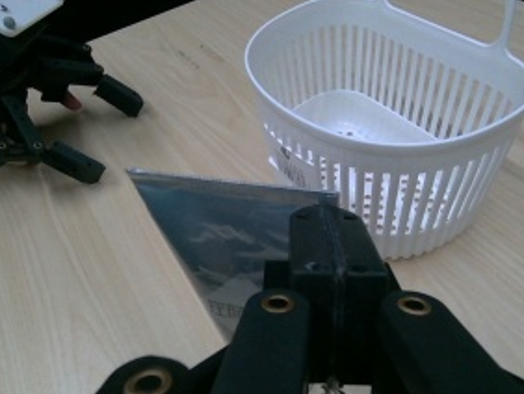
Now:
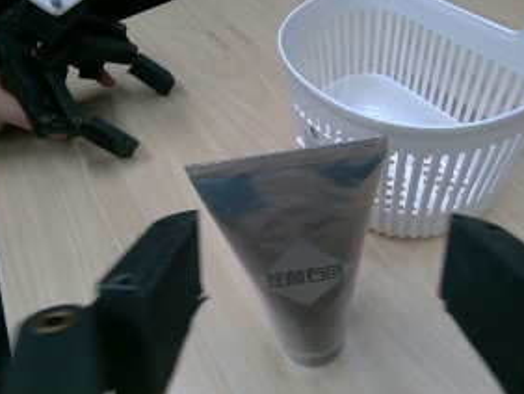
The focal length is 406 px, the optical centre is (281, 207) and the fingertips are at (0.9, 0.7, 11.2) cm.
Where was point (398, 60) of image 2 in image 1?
[371, 75]
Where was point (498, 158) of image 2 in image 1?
[477, 174]
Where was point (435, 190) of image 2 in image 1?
[414, 207]
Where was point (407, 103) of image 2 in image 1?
[382, 119]
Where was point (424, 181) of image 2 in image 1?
[402, 198]
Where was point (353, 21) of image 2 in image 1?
[324, 37]
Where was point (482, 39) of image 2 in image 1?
[454, 53]
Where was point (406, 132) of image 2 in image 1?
[379, 151]
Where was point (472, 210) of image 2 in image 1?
[454, 228]
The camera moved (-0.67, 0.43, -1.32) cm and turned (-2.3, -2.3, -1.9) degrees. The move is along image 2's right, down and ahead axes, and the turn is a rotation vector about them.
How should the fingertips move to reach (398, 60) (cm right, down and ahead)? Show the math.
In image 1: (371, 75)
Lens distortion: small
Without the rotation = (371, 75) rotated by (2.3, 2.3, 1.9) degrees = (394, 59)
Shift in x = 394 − 398 = -4 px, too small to triangulate
Depth by eye ≈ 30.1 cm
Right of the camera = (x − centre x) × depth ÷ focal length = (398 − 281) × 30.1 ÷ 406 = 8.7 cm
Down from the camera = (y − centre y) × depth ÷ focal length = (60 − 207) × 30.1 ÷ 406 = -10.9 cm
From the fingertips = (right, down, depth) − fingertips = (8.7, -10.9, 30.1) − (0.9, 0.7, 11.2) = (7.8, -11.6, 18.9) cm
Between the fingers? no
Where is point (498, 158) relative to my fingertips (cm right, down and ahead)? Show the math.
In image 1: (477, 174)
Lens distortion: small
Without the rotation = (477, 174) rotated by (2.3, 2.3, 1.9) degrees = (500, 164)
Shift in y = 164 − 158 = 6 px, too small to triangulate
Depth by eye ≈ 20.7 cm
Right of the camera = (x − centre x) × depth ÷ focal length = (498 − 281) × 20.7 ÷ 406 = 11.1 cm
Down from the camera = (y − centre y) × depth ÷ focal length = (158 − 207) × 20.7 ÷ 406 = -2.5 cm
From the fingertips = (right, down, depth) − fingertips = (11.1, -2.5, 20.7) − (0.9, 0.7, 11.2) = (10.2, -3.2, 9.5) cm
Between the fingers? no
